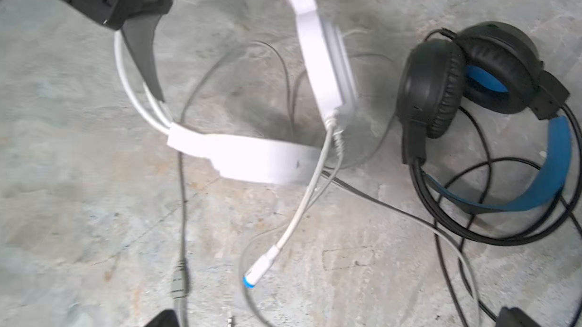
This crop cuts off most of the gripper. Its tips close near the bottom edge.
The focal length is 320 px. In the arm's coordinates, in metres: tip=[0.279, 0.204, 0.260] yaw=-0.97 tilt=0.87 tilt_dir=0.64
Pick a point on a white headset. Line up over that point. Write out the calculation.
White headset: at (250, 158)
Spot straight below the gripper: (344, 301)
Error right in the picture: about -0.068 m
Error up in the picture: about 0.095 m
Picture right, in the arm's axes = (cos(yaw), sin(yaw)) = (cos(-0.97), sin(-0.97)) = (0.565, -0.825)
Picture up, in the arm's axes = (-sin(yaw), cos(yaw)) = (0.825, 0.565)
Move = error right * picture right + error up * picture up = -0.068 * (0.565, -0.825) + 0.095 * (0.825, 0.565) = (0.040, 0.110) m
Goal = tip + move = (0.279, 0.204) + (0.040, 0.110) = (0.319, 0.314) m
Length of the move = sqrt(0.040^2 + 0.110^2) = 0.117 m
Lined up before the move (within 0.02 m)? 0.117 >= 0.02, so no
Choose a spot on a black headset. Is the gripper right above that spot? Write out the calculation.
Black headset: at (484, 66)
Spot straight below the gripper: (344, 301)
Error right in the picture: about 0.146 m
Error up in the picture: about 0.206 m
Picture right, in the arm's axes = (cos(yaw), sin(yaw)) = (cos(-0.97), sin(-0.97)) = (0.565, -0.825)
Picture up, in the arm's axes = (-sin(yaw), cos(yaw)) = (0.825, 0.565)
Move = error right * picture right + error up * picture up = 0.146 * (0.565, -0.825) + 0.206 * (0.825, 0.565) = (0.252, -0.004) m
Goal = tip + move = (0.279, 0.204) + (0.252, -0.004) = (0.531, 0.200) m
Length of the move = sqrt(0.252^2 + (-0.004)^2) = 0.252 m
Lined up (within 0.02 m)? 0.252 >= 0.02, so no
